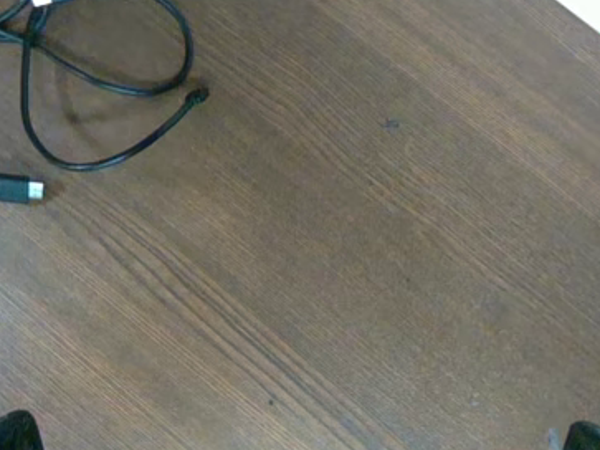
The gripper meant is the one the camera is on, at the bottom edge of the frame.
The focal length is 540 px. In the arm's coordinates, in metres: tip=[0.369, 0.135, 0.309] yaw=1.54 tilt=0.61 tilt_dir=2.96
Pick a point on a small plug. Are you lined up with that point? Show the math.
Small plug: at (10, 189)
Where the gripper would land if lowered straight down: (263, 368)
Gap right in the image ≈ -0.194 m
Gap up in the image ≈ 0.132 m
Image right, in the arm's axes = (cos(yaw), sin(yaw)) = (cos(1.54), sin(1.54)) = (0.031, 1.000)
Image up, in the arm's axes = (-sin(yaw), cos(yaw)) = (-1.000, 0.031)
Move = gap right × image right + gap up × image up = -0.194 × (0.031, 1.000) + 0.132 × (-1.000, 0.031) = (-0.138, -0.190) m
Goal = tip + move = (0.369, 0.135) + (-0.138, -0.190) = (0.231, -0.055) m
Distance to move = √((-0.138)² + (-0.190)²) = 0.235 m
Lined up (within 0.02 m)? 0.235 ≥ 0.02, so no
